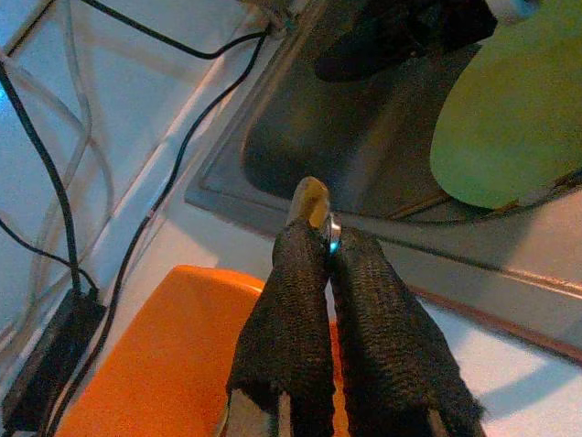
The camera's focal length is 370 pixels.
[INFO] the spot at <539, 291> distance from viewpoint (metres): 0.138
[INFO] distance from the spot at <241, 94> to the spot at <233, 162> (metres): 0.127
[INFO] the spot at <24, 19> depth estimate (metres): 0.353
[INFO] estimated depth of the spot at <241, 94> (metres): 0.465
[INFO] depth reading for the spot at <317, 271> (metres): 0.076
